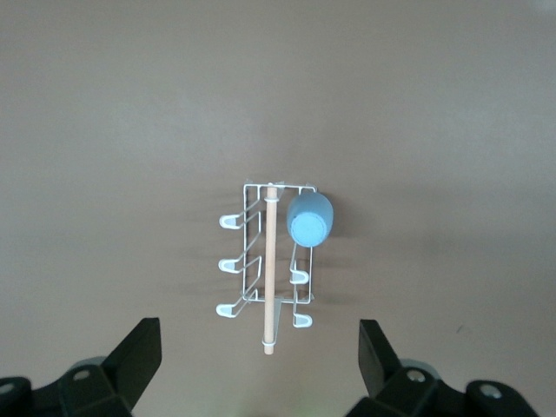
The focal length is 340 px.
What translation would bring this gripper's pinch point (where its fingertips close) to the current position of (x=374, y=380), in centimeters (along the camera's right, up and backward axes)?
(4.7, -0.3, 3.5)

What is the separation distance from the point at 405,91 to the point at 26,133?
71.9 centimetres

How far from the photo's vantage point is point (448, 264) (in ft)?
2.086

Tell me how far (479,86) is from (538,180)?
0.200 m

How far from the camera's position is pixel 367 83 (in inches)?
23.32

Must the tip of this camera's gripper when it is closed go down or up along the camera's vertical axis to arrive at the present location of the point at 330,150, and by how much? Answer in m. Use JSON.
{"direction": "up", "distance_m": 0.175}

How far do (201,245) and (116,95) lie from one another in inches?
12.73

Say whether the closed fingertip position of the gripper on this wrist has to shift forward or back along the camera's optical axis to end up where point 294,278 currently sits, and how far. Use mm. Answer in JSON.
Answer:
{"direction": "forward", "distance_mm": 331}

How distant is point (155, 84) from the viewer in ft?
2.027

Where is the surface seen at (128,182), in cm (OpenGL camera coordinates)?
(-29.7, 5.7, -65.2)

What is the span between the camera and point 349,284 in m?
0.656

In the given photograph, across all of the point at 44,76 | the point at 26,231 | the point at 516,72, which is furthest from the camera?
the point at 26,231

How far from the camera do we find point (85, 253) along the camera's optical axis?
0.683 meters

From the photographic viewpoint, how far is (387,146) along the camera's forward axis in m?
0.608

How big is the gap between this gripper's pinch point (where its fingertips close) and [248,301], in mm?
509

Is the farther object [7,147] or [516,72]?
[7,147]

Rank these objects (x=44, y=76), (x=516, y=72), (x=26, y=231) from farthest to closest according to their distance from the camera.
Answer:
(x=26, y=231) > (x=44, y=76) > (x=516, y=72)

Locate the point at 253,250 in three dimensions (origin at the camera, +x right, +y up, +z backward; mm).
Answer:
(-54, -75, -659)

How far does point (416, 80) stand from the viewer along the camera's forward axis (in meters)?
0.586

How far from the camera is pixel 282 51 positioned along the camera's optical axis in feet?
1.947

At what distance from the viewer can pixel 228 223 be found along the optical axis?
0.492m

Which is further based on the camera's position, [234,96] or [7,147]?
[7,147]

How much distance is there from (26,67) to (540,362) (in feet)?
3.739

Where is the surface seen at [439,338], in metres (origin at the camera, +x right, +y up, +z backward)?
(0.313, -0.250, -0.661)

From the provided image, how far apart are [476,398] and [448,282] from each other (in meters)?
0.615

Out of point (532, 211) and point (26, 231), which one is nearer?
point (532, 211)

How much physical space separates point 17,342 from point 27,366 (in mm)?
57
